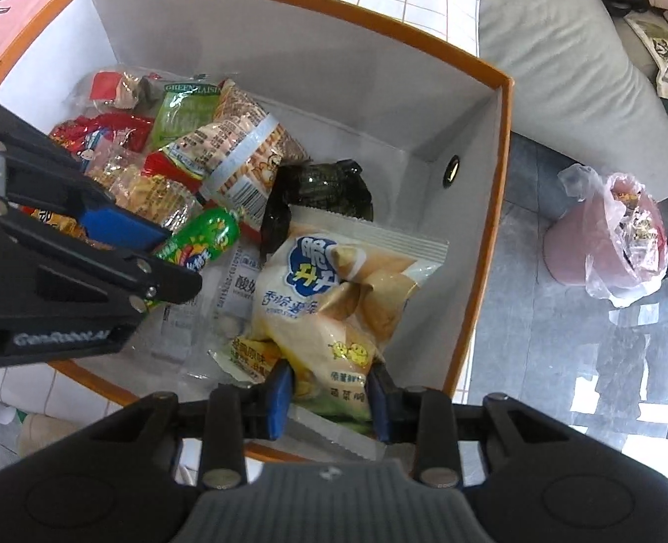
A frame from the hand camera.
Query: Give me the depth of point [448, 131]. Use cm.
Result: Around 23.1 cm.
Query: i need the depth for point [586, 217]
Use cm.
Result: Around 56.8 cm.
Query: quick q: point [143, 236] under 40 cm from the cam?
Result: Yes.
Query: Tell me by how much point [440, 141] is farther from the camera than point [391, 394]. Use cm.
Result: Around 14.4 cm.
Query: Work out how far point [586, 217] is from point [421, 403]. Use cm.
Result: Around 67.1 cm.
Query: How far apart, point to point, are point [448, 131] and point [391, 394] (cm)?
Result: Around 19.4 cm.
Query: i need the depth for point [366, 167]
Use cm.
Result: Around 27.0 cm.
